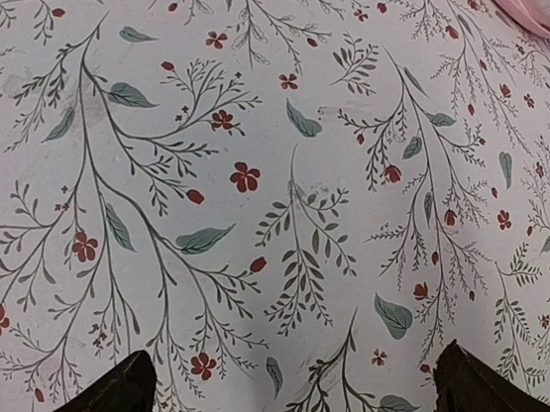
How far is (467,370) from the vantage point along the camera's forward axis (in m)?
0.072

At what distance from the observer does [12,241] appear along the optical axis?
149 mm

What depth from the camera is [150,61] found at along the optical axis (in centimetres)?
18.4

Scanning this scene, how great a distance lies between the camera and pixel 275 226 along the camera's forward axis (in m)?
0.183

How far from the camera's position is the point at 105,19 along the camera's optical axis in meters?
0.182

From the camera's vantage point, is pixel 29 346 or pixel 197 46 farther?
pixel 197 46

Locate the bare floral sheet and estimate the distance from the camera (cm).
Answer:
(300, 161), 19.3 cm

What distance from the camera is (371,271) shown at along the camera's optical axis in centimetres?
19.0

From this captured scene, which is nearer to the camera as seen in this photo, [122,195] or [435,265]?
[122,195]

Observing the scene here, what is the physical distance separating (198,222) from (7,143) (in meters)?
0.130

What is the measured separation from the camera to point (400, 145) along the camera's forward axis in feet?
0.690

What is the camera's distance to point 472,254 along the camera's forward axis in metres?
0.209

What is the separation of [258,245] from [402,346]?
110mm

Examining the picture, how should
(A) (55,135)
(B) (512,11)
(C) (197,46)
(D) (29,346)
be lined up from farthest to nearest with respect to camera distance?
(B) (512,11) > (C) (197,46) > (A) (55,135) > (D) (29,346)

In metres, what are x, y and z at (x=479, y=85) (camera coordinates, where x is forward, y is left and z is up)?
(0.242, -0.175, 0.104)

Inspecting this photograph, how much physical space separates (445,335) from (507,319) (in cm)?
6.8

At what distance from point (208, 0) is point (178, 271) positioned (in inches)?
6.99

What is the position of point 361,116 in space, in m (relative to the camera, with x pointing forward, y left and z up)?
(0.207, -0.055, 0.058)
